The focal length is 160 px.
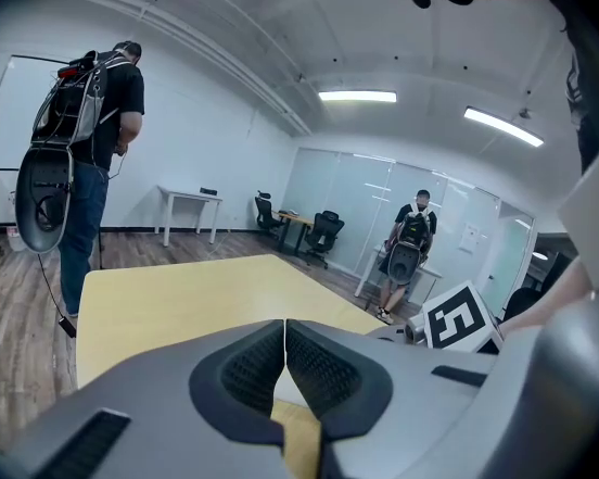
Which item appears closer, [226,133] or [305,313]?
[305,313]

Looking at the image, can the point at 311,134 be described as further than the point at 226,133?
Yes

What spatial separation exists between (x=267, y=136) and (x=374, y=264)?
3632mm

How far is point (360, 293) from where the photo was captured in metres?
2.694

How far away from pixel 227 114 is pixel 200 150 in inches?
33.47

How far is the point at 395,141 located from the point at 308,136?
210.1 cm

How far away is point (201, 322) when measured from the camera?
251mm

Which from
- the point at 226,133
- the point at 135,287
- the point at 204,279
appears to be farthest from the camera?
the point at 226,133

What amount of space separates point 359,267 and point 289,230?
1.891m

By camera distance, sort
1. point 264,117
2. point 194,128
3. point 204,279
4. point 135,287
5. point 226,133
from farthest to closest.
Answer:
point 264,117
point 226,133
point 194,128
point 204,279
point 135,287

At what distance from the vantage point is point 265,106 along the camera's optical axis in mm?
2902

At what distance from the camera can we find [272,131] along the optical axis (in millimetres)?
3344

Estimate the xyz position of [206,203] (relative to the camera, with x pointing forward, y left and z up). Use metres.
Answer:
(2.726, 1.709, 0.671)

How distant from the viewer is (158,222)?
2.095 metres

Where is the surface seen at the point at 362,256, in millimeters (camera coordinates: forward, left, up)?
(3415, -1357, -369)

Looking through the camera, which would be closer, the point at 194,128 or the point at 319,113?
the point at 194,128

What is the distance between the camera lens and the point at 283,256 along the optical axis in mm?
3216

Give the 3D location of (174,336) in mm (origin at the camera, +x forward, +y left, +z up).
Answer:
(198, 198, -157)

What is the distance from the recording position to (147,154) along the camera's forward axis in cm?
159.7

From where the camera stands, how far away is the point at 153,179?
5.944 feet

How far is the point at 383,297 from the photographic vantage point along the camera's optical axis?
214.9 centimetres

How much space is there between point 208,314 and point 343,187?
3.718 metres

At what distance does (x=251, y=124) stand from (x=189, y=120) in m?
1.280
